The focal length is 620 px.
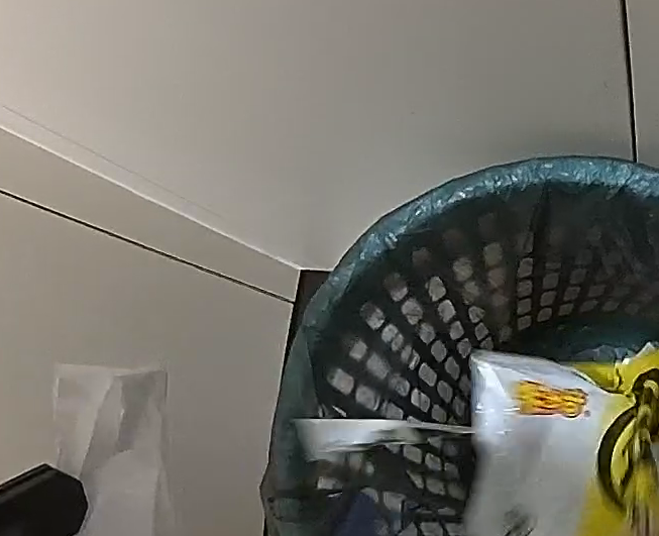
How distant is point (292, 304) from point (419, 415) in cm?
43.8

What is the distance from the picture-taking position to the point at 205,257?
66.5 cm

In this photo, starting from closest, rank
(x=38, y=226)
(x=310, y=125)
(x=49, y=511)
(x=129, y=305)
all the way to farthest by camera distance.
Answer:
1. (x=49, y=511)
2. (x=310, y=125)
3. (x=38, y=226)
4. (x=129, y=305)

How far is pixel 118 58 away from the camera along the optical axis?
0.294m

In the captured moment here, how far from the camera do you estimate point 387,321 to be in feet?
1.115

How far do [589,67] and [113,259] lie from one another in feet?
1.499

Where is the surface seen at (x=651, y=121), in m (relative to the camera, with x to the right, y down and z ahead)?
(0.134, -0.067, 0.238)

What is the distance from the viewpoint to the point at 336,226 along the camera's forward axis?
0.560m

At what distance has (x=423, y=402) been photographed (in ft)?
1.322

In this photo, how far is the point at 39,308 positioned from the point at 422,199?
1.161ft

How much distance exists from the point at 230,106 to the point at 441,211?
13.3cm

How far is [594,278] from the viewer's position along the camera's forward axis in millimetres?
364

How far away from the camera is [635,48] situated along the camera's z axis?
19.2cm

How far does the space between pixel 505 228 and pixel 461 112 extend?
0.067 metres

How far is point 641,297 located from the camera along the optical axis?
1.203 feet

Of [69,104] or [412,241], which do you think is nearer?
[412,241]

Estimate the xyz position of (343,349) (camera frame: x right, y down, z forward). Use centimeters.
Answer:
(0.7, 4.2, 32.2)

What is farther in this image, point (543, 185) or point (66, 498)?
point (543, 185)

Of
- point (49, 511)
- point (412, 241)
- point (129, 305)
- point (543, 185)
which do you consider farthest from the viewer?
point (129, 305)

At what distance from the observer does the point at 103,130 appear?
0.408m

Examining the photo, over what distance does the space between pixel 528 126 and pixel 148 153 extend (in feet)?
0.937

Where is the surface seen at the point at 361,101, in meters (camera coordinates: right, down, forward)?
(0.013, -0.081, 0.298)

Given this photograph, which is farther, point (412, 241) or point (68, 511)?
point (412, 241)
